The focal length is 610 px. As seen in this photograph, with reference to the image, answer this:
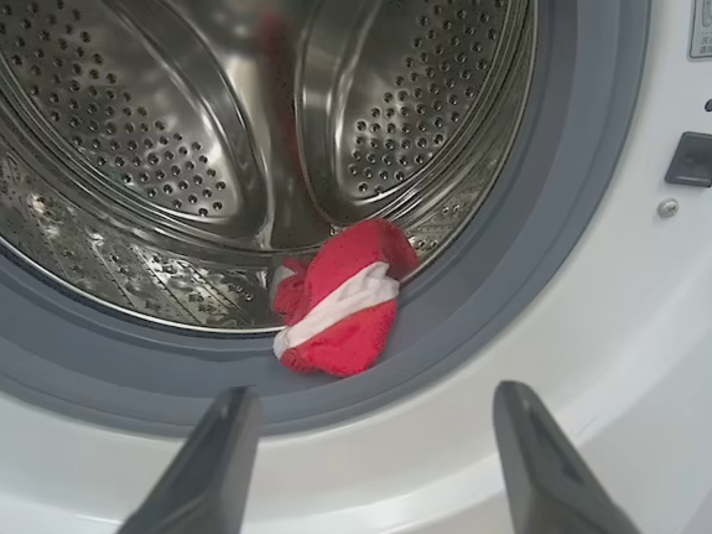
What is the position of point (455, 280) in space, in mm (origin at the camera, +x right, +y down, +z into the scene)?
(48, 8, 292)

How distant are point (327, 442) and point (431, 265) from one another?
0.109 metres

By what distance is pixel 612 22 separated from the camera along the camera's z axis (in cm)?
21.2

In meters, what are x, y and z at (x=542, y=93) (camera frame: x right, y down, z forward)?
(0.076, -0.070, 0.247)

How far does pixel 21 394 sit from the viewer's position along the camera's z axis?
27.6 centimetres

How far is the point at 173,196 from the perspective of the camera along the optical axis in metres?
0.606

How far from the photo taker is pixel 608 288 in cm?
27.6

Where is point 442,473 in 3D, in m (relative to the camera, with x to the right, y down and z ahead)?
(0.049, 0.117, 0.329)

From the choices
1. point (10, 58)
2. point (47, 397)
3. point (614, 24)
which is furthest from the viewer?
point (10, 58)

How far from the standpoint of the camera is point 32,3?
493 mm

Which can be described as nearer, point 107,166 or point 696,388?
point 696,388

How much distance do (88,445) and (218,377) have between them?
0.071 metres

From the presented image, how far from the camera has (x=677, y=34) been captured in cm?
21.9

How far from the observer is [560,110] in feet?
0.777

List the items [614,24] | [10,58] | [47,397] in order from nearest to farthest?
1. [614,24]
2. [47,397]
3. [10,58]

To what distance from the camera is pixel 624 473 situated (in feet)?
1.055

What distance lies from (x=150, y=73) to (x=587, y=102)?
1.439ft

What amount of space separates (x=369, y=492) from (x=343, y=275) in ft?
0.409

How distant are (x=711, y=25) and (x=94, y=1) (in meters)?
0.469

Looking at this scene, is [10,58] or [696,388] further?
[10,58]

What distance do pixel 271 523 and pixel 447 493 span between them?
0.101m

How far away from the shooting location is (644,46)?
0.218m

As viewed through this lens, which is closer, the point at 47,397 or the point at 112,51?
the point at 47,397
